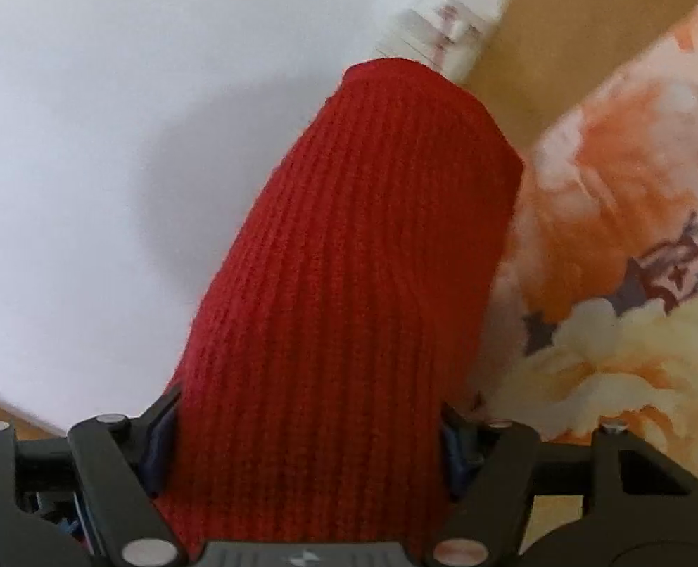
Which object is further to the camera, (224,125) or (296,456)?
(224,125)

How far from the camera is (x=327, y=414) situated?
11.0 cm

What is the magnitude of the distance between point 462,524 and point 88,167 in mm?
480

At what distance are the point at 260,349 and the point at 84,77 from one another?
42.8 cm

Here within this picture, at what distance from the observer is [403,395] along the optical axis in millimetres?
115

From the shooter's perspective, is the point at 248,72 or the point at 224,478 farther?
the point at 248,72

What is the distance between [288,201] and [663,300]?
18.4 centimetres

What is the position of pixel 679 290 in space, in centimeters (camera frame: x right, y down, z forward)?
(15.6, 0.4, 21.4)

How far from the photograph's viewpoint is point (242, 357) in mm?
115

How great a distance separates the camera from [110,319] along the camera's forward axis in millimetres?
492

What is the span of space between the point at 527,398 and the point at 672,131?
0.561ft

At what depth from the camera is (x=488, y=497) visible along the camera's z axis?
72 mm

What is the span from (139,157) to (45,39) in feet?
0.500

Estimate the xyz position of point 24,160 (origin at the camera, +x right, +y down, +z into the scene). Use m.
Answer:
(-0.303, -0.117, 0.421)

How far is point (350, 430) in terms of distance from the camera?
0.358 ft

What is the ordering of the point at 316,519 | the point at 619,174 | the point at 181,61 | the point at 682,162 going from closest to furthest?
the point at 316,519 < the point at 682,162 < the point at 619,174 < the point at 181,61

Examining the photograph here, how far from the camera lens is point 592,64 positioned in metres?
0.353

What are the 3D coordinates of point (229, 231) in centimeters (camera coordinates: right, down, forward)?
(-11.6, -5.1, 50.5)

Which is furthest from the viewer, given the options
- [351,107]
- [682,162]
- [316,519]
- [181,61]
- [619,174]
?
[181,61]

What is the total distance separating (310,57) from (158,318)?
30.0 centimetres

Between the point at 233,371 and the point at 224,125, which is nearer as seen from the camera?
the point at 233,371

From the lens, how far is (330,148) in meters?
0.166

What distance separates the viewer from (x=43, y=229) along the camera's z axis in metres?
0.446
